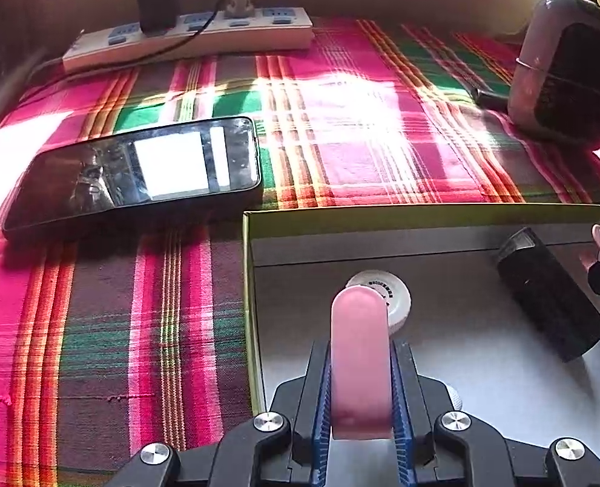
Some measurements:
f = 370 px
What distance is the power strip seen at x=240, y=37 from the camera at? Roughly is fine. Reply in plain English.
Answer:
Maybe 315 mm.
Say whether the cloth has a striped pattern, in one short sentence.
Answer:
Yes, the cloth is covered in colourful stripes.
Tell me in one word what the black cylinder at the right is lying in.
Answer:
Box
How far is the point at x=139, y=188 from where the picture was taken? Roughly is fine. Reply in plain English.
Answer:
That's 186 mm.
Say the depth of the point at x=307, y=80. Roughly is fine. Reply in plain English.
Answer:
288 mm or so.
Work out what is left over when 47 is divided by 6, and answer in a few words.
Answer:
A remainder of 5
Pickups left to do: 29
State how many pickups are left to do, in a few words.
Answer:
29 pickups left
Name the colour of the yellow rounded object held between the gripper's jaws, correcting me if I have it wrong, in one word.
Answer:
Pink
